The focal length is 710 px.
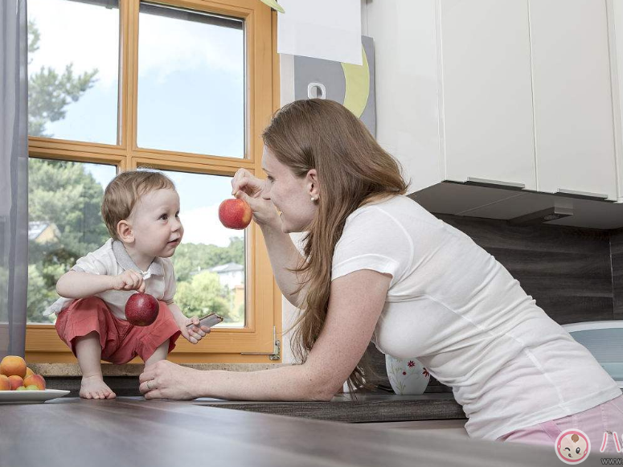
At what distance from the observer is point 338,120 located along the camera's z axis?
1.33m

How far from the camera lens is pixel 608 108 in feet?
7.84

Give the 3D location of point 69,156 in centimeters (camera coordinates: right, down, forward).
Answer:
(-72, -23, 209)

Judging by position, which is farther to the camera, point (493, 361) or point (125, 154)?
point (125, 154)

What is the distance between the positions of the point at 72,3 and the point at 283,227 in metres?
1.24

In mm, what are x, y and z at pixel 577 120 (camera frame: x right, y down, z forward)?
(862, -365, 2319)

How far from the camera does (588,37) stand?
2385 millimetres

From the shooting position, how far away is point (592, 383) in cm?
112

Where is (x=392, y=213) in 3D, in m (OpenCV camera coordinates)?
(0.14, -0.03, 1.19)

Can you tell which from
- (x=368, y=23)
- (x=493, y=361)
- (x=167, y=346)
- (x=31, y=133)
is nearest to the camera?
(x=493, y=361)

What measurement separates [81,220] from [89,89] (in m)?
0.42

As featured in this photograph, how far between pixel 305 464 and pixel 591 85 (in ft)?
7.74

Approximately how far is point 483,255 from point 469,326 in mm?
132

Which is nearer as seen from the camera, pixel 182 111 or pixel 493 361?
pixel 493 361

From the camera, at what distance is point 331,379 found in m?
1.20

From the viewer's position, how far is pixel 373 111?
238 cm

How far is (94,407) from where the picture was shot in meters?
0.94

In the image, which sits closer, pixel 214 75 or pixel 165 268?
pixel 165 268

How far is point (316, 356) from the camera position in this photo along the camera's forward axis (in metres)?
1.19

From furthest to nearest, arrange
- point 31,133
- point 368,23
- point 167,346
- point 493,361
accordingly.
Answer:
point 368,23 → point 31,133 → point 167,346 → point 493,361

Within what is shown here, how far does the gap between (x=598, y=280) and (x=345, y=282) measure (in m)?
1.96

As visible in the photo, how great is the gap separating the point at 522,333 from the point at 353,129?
0.48m

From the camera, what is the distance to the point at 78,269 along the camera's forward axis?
5.29 ft
